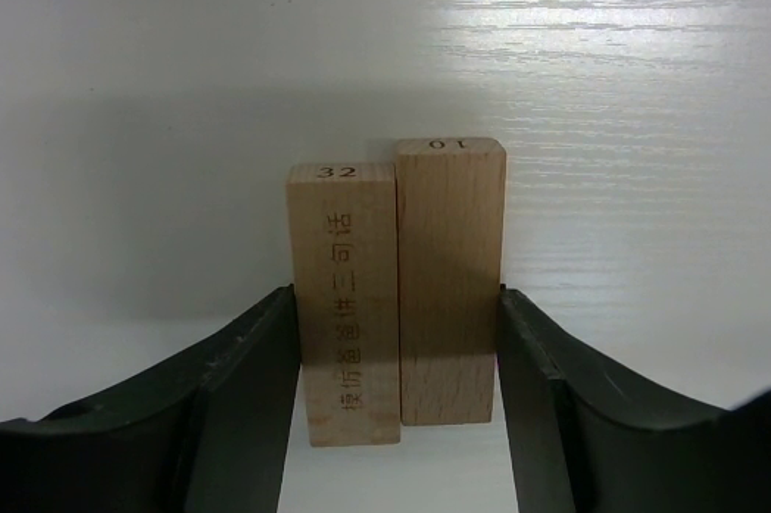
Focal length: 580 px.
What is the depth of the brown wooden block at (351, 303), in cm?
13.5
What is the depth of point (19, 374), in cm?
15.5
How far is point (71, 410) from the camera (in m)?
0.07
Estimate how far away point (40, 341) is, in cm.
15.2
